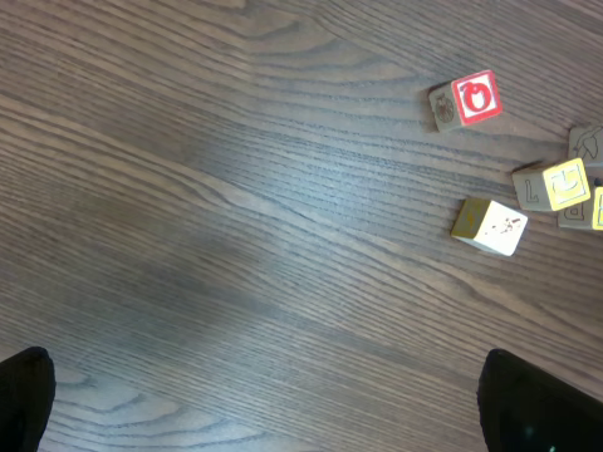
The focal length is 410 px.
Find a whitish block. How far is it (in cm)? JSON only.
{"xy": [489, 225], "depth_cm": 27.2}
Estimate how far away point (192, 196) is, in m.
0.282
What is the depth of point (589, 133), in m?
0.288
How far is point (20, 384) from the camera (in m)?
0.078
